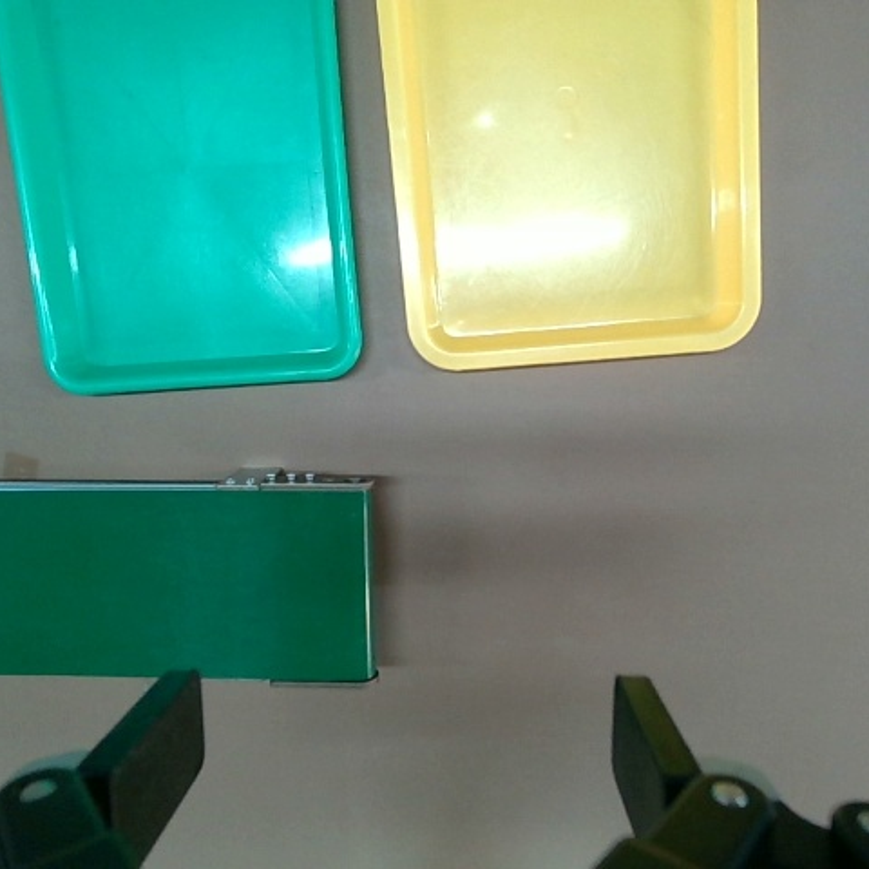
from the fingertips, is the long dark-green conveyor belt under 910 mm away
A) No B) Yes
B
